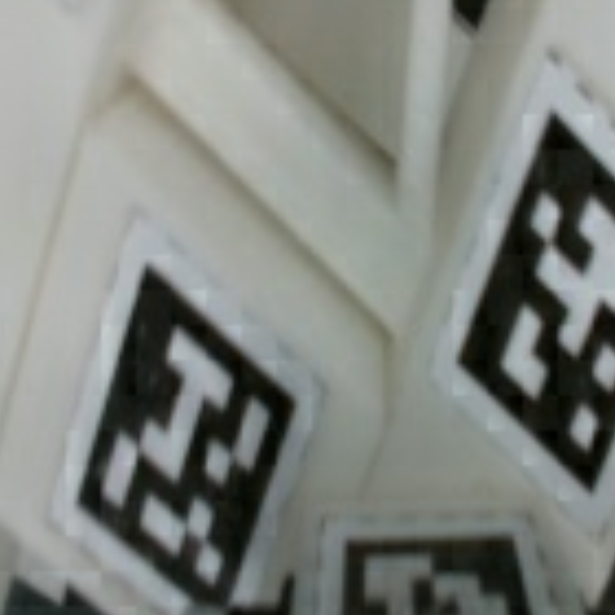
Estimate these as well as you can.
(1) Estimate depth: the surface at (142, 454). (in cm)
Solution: 9.2
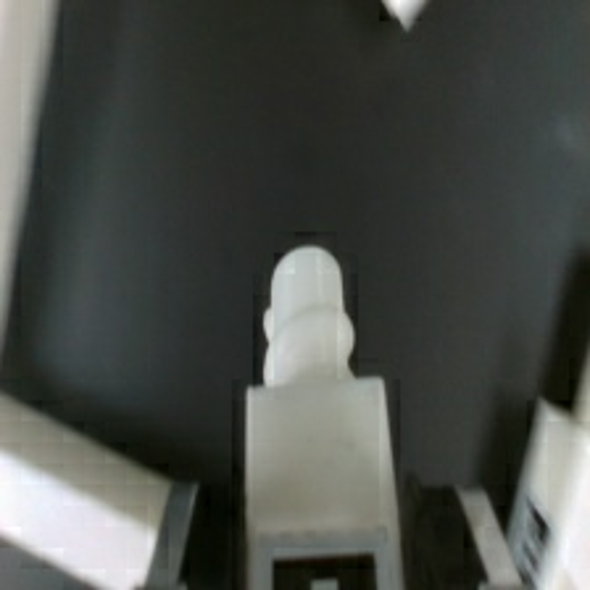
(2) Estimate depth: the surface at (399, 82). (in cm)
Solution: 18.3
